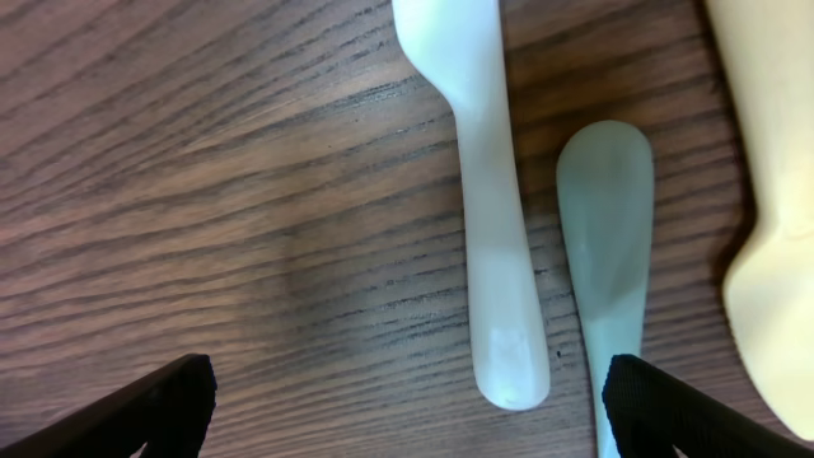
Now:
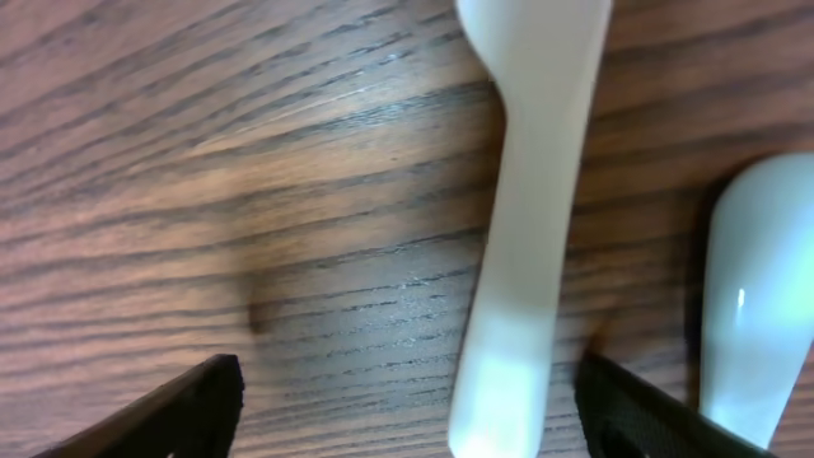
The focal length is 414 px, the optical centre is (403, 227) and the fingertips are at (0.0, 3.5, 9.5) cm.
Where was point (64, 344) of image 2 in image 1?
[89, 315]
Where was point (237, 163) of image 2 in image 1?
[217, 157]
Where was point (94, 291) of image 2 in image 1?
[113, 268]
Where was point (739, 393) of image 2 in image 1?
[608, 317]
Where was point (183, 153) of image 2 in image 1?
[178, 151]
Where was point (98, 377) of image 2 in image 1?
[116, 344]
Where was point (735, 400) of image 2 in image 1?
[607, 322]
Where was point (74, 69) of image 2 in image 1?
[98, 94]
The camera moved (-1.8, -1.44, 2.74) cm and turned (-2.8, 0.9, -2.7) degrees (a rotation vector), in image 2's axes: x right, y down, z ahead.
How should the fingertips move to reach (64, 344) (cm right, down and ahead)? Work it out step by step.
Same point in image 1: (89, 315)
Lens distortion: small
Corrected for the turn = (89, 315) rotated by (2.8, -0.9, 2.7) degrees = (78, 280)
Disparity in y = 280 - 344 = -64 px
Pixels from centre = 280 - 227 = 53 px
Depth = (focal length * move down - pixels from centre * move ahead) / disparity = (414 * (-1.44) - 53 * 2.74) / (-64) = (-596.16 - 145.22) / (-64) = -741.38 / (-64) = 11.6 cm
Right of the camera = (x - centre x) * depth / focal length = (64 - 403) * 11.6 / 414 = -9.5 cm
Down from the camera = (y - centre y) * depth / focal length = (344 - 227) * 11.6 / 414 = 3.3 cm
Offset = (right, down, depth) - fingertips = (-9.5, 3.3, 11.6) - (0.0, 3.5, 9.5) = (-9.5, -0.2, 2.1) cm
Between the fingers? no
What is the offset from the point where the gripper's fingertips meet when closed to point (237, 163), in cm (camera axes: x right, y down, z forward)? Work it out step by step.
Same point in image 1: (217, 157)
Lens distortion: small
Corrected for the turn = (217, 157) rotated by (2.8, -0.9, 2.7) degrees = (211, 126)
Disparity in y = 126 - 163 = -37 px
Pixels from centre = 126 - 227 = -101 px
Depth = (focal length * move down - pixels from centre * move ahead) / disparity = (414 * (-1.44) - (-101) * 2.74) / (-37) = (-596.16 - (-276.74)) / (-37) = -319.42 / (-37) = 8.6 cm
Right of the camera = (x - centre x) * depth / focal length = (237 - 403) * 8.6 / 414 = -3.4 cm
Down from the camera = (y - centre y) * depth / focal length = (163 - 227) * 8.6 / 414 = -1.3 cm
Offset = (right, down, depth) - fingertips = (-3.4, -1.3, 8.6) - (0.0, 3.5, 9.5) = (-3.4, -4.8, -0.9) cm
Between the fingers? no
